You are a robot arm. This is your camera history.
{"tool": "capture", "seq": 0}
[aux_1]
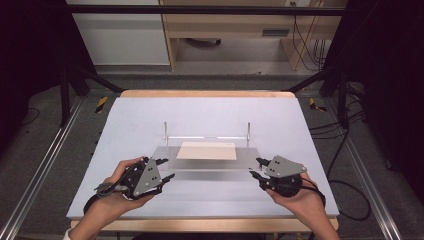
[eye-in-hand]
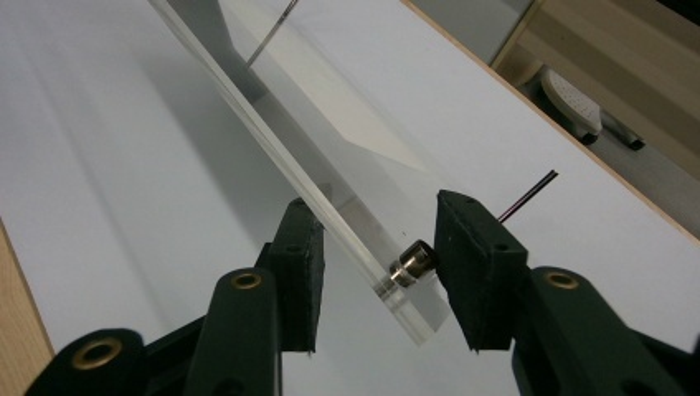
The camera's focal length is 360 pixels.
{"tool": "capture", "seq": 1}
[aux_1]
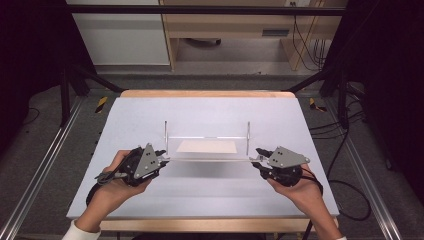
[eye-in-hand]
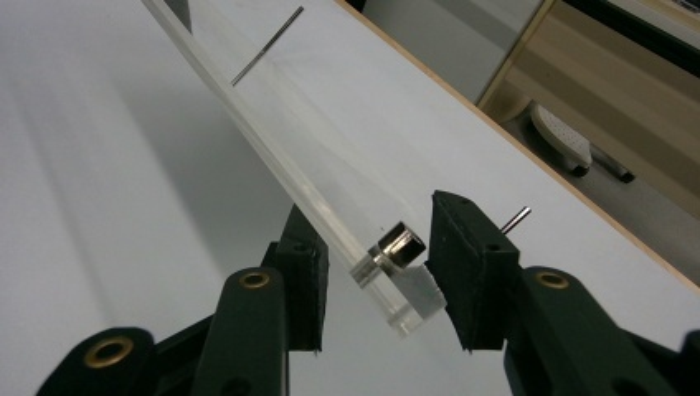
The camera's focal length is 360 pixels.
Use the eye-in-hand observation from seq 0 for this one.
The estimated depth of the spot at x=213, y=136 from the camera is 27.0 centimetres.
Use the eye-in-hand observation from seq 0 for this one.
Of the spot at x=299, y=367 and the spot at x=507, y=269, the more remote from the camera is the spot at x=299, y=367.
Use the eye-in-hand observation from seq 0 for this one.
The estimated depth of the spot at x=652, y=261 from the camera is 33.5 centimetres.
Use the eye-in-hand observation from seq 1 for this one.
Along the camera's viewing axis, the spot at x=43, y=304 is 18.3 centimetres out.
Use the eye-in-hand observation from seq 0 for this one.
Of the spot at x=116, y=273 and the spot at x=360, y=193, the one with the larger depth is the spot at x=360, y=193.
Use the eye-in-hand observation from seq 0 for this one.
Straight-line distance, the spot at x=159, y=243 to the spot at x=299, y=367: 10.8 centimetres.
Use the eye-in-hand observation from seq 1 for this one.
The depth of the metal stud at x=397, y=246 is 8.7 centimetres.
